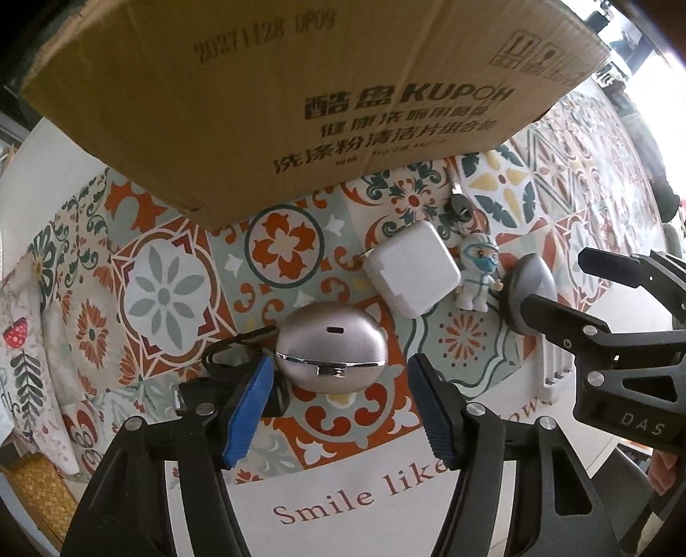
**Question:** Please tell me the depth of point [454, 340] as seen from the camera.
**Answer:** 167 mm

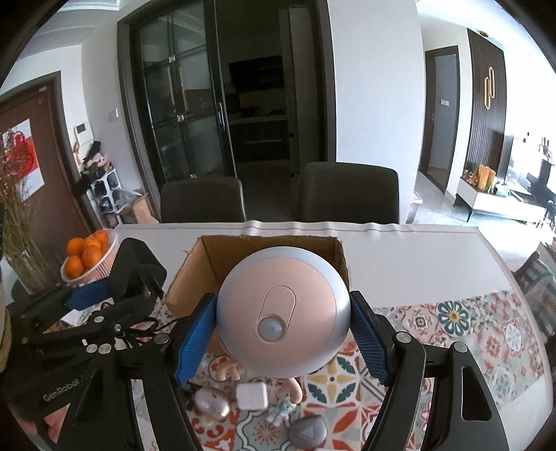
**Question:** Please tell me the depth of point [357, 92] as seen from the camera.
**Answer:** 993 mm

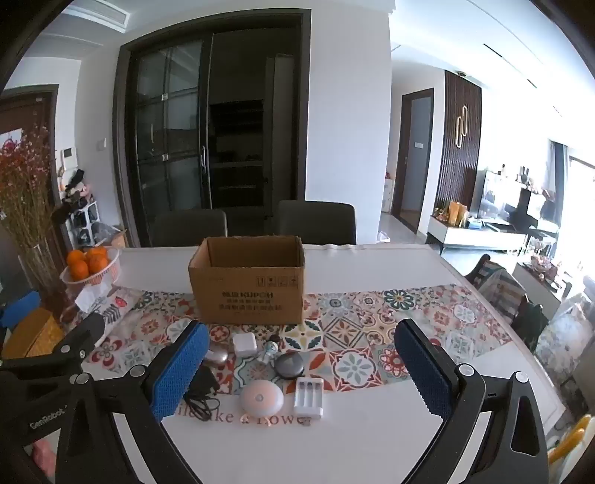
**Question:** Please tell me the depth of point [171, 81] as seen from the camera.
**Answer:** 1164 mm

